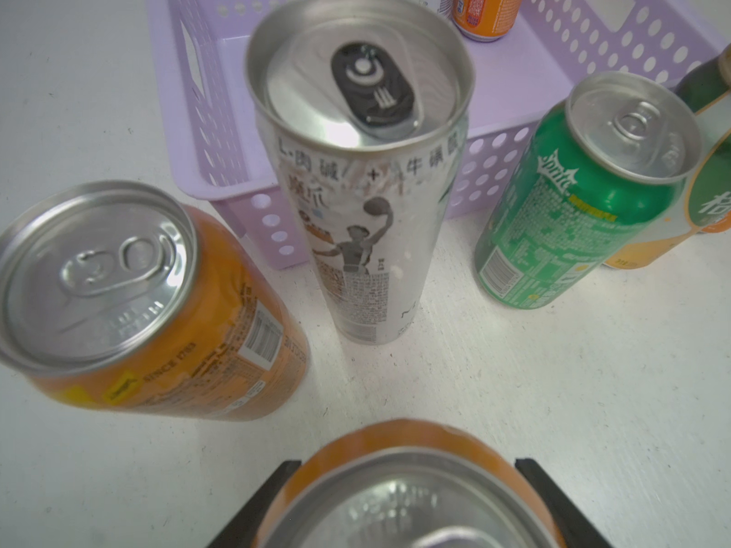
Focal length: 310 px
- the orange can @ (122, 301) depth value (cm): 8.1
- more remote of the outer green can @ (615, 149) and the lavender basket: lavender basket
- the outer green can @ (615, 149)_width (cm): 5.8
